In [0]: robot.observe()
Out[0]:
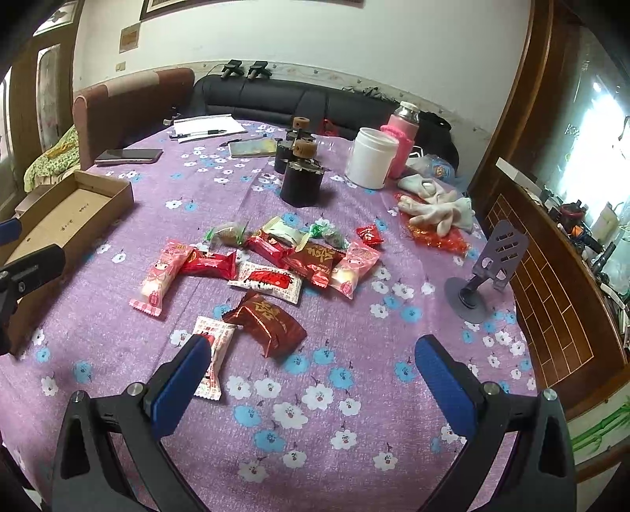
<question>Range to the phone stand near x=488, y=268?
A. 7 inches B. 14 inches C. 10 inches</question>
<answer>C. 10 inches</answer>
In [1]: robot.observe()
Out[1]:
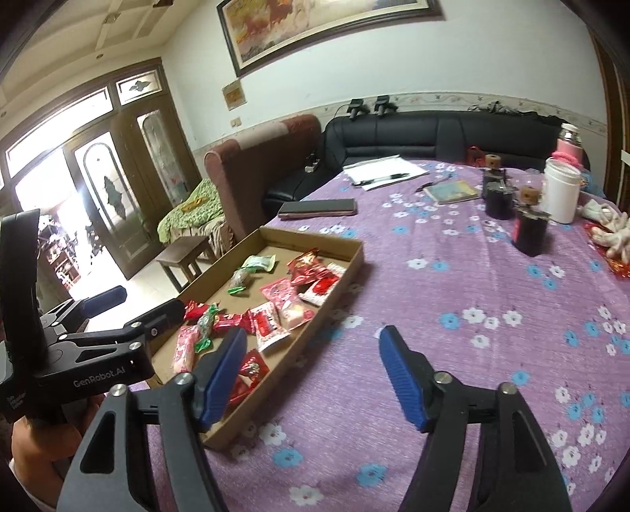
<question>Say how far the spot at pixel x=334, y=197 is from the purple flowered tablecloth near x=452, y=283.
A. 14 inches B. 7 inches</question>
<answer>A. 14 inches</answer>
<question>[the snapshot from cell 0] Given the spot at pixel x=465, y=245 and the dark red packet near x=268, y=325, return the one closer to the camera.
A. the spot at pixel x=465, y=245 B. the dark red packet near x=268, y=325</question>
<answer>B. the dark red packet near x=268, y=325</answer>
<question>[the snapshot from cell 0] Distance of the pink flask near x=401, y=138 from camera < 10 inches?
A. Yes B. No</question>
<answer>B. No</answer>
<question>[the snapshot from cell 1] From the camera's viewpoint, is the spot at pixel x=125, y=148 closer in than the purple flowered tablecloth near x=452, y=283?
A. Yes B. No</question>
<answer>B. No</answer>
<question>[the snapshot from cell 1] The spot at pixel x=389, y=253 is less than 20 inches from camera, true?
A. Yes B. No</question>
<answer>A. Yes</answer>
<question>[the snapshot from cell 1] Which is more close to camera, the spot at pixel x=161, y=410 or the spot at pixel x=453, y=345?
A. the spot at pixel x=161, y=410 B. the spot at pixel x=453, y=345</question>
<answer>A. the spot at pixel x=161, y=410</answer>
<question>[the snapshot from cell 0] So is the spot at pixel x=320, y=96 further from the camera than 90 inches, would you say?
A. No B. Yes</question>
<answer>A. No</answer>
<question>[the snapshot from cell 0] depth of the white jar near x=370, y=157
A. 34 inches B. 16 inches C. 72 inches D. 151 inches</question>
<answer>B. 16 inches</answer>
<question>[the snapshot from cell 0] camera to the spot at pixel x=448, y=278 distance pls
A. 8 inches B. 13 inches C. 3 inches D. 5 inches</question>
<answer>B. 13 inches</answer>
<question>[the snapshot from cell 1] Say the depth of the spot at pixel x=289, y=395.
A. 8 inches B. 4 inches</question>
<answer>A. 8 inches</answer>
